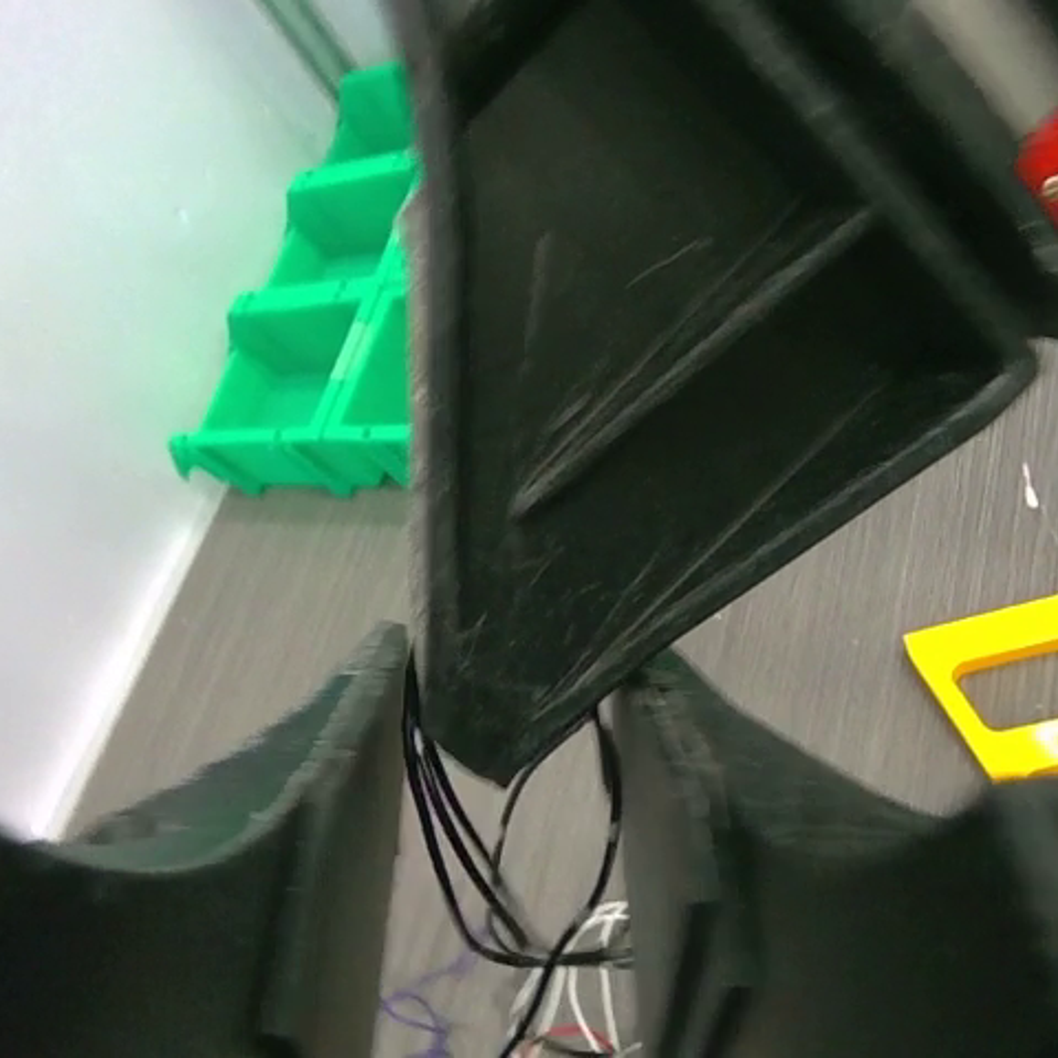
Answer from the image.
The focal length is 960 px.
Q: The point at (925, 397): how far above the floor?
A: 368 mm
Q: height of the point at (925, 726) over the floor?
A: 0 mm
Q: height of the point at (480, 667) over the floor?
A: 363 mm
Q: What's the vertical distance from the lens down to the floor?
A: 455 mm
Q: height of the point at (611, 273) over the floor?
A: 389 mm
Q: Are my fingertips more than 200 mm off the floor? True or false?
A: true
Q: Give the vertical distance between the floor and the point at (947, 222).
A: 386 mm
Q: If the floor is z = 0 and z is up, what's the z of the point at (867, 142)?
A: 394 mm
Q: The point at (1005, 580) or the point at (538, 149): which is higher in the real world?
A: the point at (538, 149)
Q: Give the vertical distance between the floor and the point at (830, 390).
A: 368 mm
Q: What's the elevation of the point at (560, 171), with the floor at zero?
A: 398 mm
